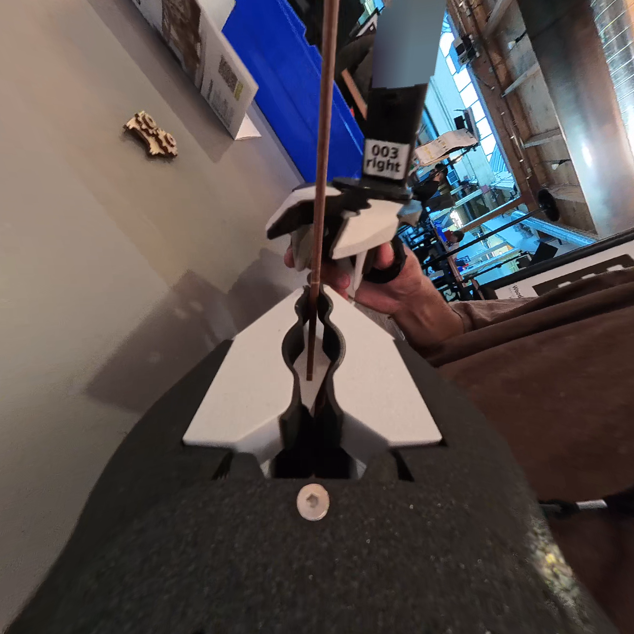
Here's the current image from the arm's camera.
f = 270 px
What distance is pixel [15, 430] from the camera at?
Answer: 9.5 centimeters.
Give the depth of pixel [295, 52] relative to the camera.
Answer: 37.2 centimeters.
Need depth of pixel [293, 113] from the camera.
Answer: 41.5 centimeters.
